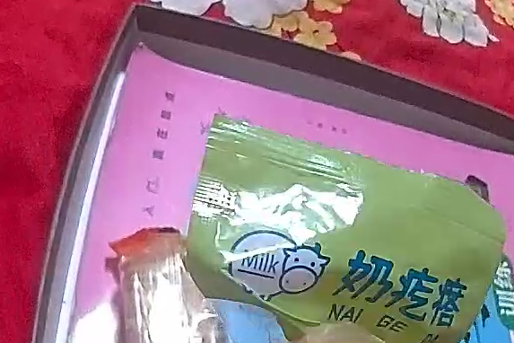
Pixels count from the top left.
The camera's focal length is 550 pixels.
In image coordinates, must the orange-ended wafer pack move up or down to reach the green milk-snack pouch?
Up
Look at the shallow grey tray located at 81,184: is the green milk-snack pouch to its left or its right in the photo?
Right
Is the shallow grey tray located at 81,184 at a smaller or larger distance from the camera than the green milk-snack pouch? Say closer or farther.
Farther
